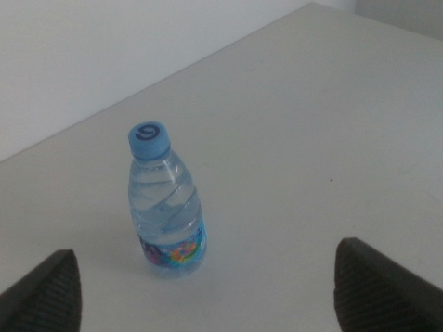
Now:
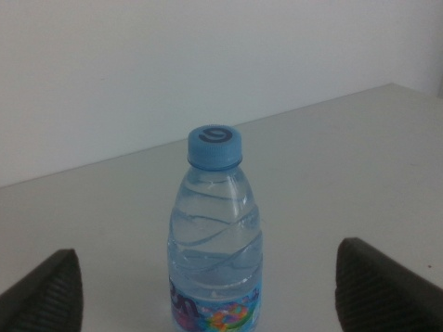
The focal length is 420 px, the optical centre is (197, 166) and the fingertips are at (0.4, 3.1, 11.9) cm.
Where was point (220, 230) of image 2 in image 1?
[165, 197]
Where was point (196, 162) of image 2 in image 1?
[137, 155]
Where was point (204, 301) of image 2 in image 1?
[164, 245]
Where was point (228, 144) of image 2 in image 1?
[157, 138]
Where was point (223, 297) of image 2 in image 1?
[176, 239]
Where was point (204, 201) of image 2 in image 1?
[149, 179]
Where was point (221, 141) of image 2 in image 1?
[152, 137]
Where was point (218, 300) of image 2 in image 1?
[173, 242]
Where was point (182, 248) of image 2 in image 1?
[141, 213]
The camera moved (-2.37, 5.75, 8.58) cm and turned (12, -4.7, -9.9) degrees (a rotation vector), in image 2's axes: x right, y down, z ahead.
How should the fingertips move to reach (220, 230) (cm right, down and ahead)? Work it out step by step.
Same point in image 1: (165, 197)
Lens distortion: small
Without the rotation = (165, 197) rotated by (-12, 4.7, 9.9) degrees = (186, 284)
Disparity in y = 284 - 230 = 54 px
Pixels from centre = 284 - 166 = 118 px
Depth = (focal length * move down - pixels from centre * move ahead) / disparity = (420 * 5.75 - 118 * 8.58) / 54 = (2415 - 1012.44) / 54 = 1402.56 / 54 = 26.0 cm
Right of the camera = (x - centre x) * depth / focal length = (220 - 197) * 26.0 / 420 = 1.4 cm
Down from the camera = (y - centre y) * depth / focal length = (230 - 166) * 26.0 / 420 = 4.0 cm
Offset = (right, down, depth) - fingertips = (1.4, 4.0, 26.0) - (0.4, 3.1, 11.9) = (1.0, 0.9, 14.1) cm
Between the fingers? no
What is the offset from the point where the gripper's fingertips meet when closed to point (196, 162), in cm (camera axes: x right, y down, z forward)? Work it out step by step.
Same point in image 1: (137, 155)
Lens distortion: small
Without the rotation = (137, 155) rotated by (-12, 4.7, 9.9) degrees = (166, 236)
Disparity in y = 236 - 162 = 74 px
Pixels from centre = 236 - 166 = 70 px
Depth = (focal length * move down - pixels from centre * move ahead) / disparity = (420 * 5.75 - 70 * 8.58) / 74 = (2415 - 600.6) / 74 = 1814.4 / 74 = 24.5 cm
Right of the camera = (x - centre x) * depth / focal length = (196 - 197) * 24.5 / 420 = -0.1 cm
Down from the camera = (y - centre y) * depth / focal length = (162 - 166) * 24.5 / 420 = -0.2 cm
Offset = (right, down, depth) - fingertips = (-0.1, -0.2, 24.5) - (0.4, 3.1, 11.9) = (-0.5, -3.3, 12.6) cm
Between the fingers? no
